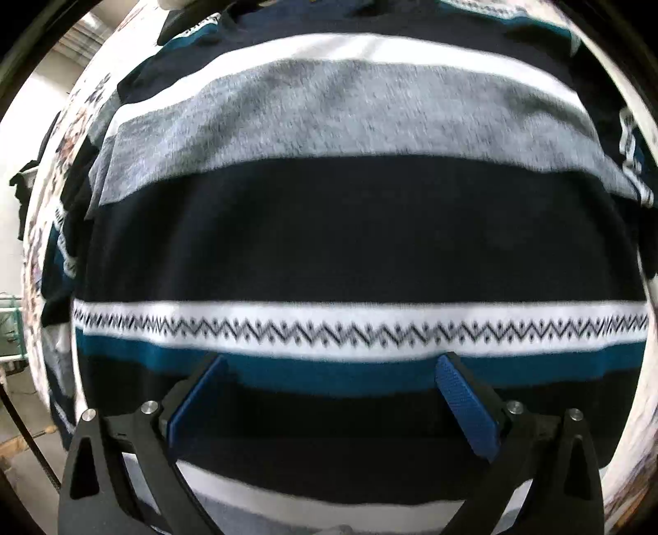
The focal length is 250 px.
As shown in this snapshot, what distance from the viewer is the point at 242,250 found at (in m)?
0.130

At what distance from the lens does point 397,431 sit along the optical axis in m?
0.103

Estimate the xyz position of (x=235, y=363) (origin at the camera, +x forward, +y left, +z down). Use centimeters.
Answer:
(11.9, 5.0, 4.3)

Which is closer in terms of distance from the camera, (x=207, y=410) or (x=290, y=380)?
(x=207, y=410)

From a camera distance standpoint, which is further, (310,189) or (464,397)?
(310,189)

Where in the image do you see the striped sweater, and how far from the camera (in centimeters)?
(354, 214), 12.5 centimeters

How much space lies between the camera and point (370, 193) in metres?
0.126

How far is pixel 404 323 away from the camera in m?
0.113

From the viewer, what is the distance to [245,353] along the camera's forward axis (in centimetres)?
11.9

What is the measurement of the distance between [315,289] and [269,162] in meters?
0.082

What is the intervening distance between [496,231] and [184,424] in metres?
0.166

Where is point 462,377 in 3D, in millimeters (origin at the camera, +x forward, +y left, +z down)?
(85, -51, 39)

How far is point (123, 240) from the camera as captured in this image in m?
0.140

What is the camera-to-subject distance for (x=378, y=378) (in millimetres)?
110

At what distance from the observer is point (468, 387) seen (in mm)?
79

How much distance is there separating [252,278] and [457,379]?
0.108m

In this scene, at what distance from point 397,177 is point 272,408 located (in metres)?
0.137
